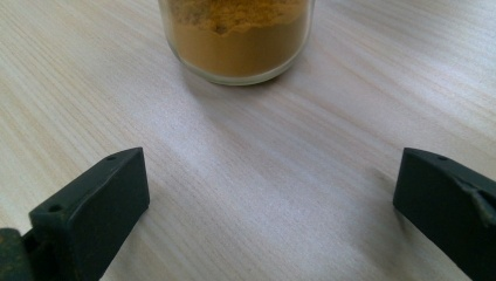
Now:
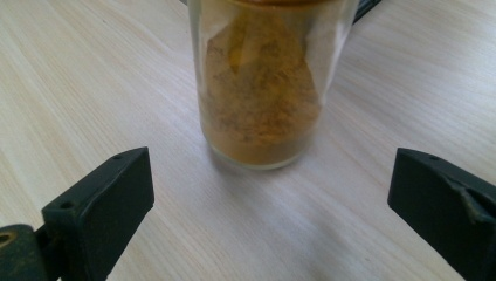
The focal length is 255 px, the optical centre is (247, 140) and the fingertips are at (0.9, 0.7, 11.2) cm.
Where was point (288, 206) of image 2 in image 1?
[280, 127]
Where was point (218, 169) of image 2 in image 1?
[193, 93]
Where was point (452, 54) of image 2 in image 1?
out of view
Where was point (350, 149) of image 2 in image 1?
[349, 63]
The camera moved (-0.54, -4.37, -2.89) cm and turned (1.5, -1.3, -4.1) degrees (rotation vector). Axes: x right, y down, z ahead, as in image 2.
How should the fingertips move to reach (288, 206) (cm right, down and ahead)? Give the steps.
In image 1: (280, 127)
Lens distortion: small
With the camera's turn undone = (280, 127) rotated by (-1.5, 1.3, 4.1) degrees = (286, 136)
Disparity in y = 136 - 206 = -70 px
Pixels from centre = 136 - 140 = -4 px
Depth = (focal length * move down - pixels from centre * move ahead) / disparity = (255 * (-4.37) - (-4) * (-2.89)) / (-70) = (-1114.35 - 11.56) / (-70) = -1125.91 / (-70) = 16.1 cm
Right of the camera = (x - centre x) * depth / focal length = (288 - 247) * 16.1 / 255 = 2.6 cm
Down from the camera = (y - centre y) * depth / focal length = (206 - 140) * 16.1 / 255 = 4.2 cm
Offset = (right, down, depth) - fingertips = (2.6, 4.2, 16.1) - (0.9, 0.7, 11.2) = (1.7, 3.5, 4.9) cm
Between the fingers? no
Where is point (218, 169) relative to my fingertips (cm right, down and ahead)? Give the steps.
In image 1: (193, 93)
Lens distortion: small
With the camera's turn undone = (193, 93) rotated by (-1.5, 1.3, 4.1) degrees = (202, 97)
Disparity in y = 97 - 169 = -72 px
Pixels from centre = 97 - 140 = -43 px
Depth = (focal length * move down - pixels from centre * move ahead) / disparity = (255 * (-4.37) - (-43) * (-2.89)) / (-72) = (-1114.35 - 124.27) / (-72) = -1238.62 / (-72) = 17.2 cm
Right of the camera = (x - centre x) * depth / focal length = (218 - 247) * 17.2 / 255 = -2.0 cm
Down from the camera = (y - centre y) * depth / focal length = (169 - 140) * 17.2 / 255 = 2.0 cm
Offset = (right, down, depth) - fingertips = (-2.0, 2.0, 17.2) - (0.9, 0.7, 11.2) = (-2.9, 1.3, 6.0) cm
Between the fingers? no
